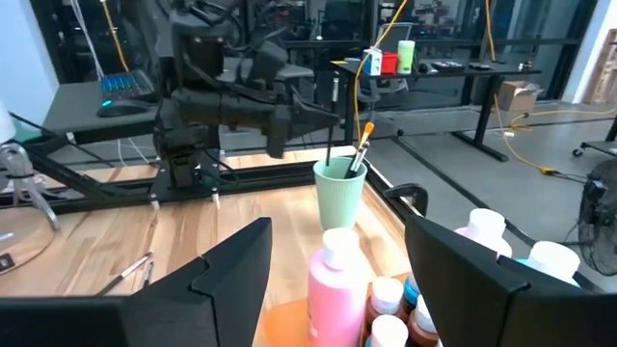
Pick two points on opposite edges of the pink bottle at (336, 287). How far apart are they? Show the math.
True size ≈ 4.6 cm
Edge pixels: (308, 287), (366, 287)
Size in the image = 366 − 308 = 58 px
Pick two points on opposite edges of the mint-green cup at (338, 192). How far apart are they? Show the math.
True size ≈ 6.9 cm
Edge pixels: (317, 195), (362, 190)
Size in the image = √((362 − 317)² + (195 − 190)²) = 45 px
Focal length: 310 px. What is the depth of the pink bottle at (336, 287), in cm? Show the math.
Distance = focal length × true size / size in the image = 310 × 4.6 / 58 = 24.6 cm
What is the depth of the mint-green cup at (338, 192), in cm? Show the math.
Distance = focal length × true size / size in the image = 310 × 6.9 / 45 = 47.5 cm
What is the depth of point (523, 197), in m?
2.247
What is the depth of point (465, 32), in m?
3.769
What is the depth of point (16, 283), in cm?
40.4
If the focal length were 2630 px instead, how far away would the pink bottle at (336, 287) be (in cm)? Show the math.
Distance = focal length × true size / size in the image = 2630 × 4.6 / 58 = 208.6 cm
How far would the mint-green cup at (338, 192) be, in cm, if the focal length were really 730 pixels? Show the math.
Distance = focal length × true size / size in the image = 730 × 6.9 / 45 = 111.9 cm
